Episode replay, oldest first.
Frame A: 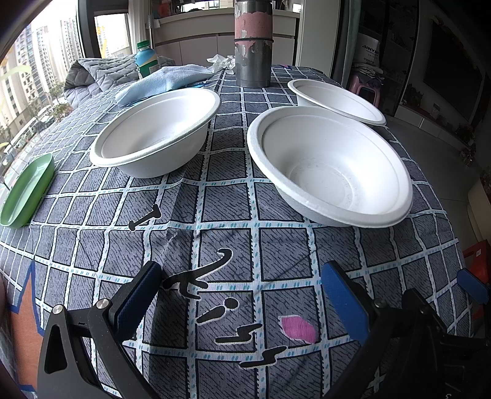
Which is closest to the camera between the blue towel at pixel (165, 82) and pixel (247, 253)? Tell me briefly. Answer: Looks like pixel (247, 253).
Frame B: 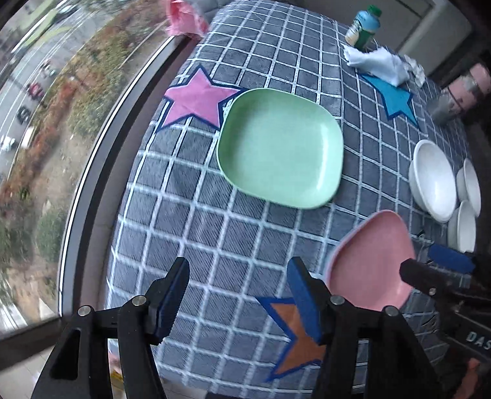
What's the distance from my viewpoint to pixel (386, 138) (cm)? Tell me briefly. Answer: Its depth is about 23.7 centimeters.
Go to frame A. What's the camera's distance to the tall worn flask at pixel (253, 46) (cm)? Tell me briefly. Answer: It's 24.3 centimeters away.
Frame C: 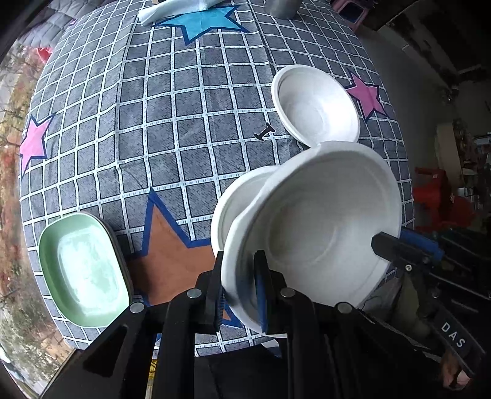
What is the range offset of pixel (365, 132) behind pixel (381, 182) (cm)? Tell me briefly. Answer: 16.0 centimeters, approximately.
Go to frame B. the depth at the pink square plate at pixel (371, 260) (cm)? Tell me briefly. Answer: Roughly 19.7 centimeters from the viewpoint.
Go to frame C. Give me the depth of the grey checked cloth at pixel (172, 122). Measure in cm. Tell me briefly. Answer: Approximately 20.6 centimeters.
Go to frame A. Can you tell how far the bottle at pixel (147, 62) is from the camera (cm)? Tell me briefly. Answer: Looks like 30.9 centimeters.
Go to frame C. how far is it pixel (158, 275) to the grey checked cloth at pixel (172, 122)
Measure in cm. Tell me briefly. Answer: It's about 18.9 centimeters.
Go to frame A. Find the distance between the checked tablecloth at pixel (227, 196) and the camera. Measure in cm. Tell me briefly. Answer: 15.3 centimeters from the camera.
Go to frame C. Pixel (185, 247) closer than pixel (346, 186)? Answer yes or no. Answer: No
